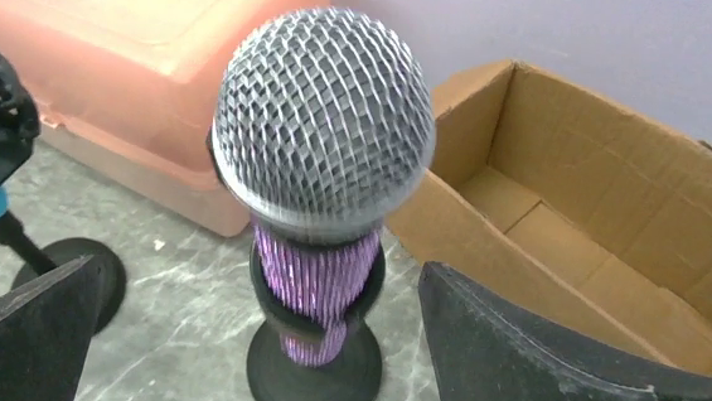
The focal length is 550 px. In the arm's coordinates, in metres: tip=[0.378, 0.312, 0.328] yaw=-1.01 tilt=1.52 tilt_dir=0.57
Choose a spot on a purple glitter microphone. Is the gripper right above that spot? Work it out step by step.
Purple glitter microphone: at (321, 136)
Spot straight below the gripper: (257, 271)
Offset right in the image ≈ 0.022 m
Offset up in the image ≈ 0.003 m
Image right, in the arm's axes = (cos(yaw), sin(yaw)) = (cos(-1.01), sin(-1.01)) = (0.532, -0.847)
Image up, in the arm's axes = (-sin(yaw), cos(yaw)) = (0.847, 0.532)
Move = offset right × image right + offset up × image up = 0.022 × (0.532, -0.847) + 0.003 × (0.847, 0.532) = (0.014, -0.017) m
Target = tip + move = (0.378, 0.312) + (0.014, -0.017) = (0.392, 0.295) m
Length of the move = √(0.014² + (-0.017)²) = 0.022 m
Lined up (within 0.02 m)? 0.022 ≥ 0.02, so no
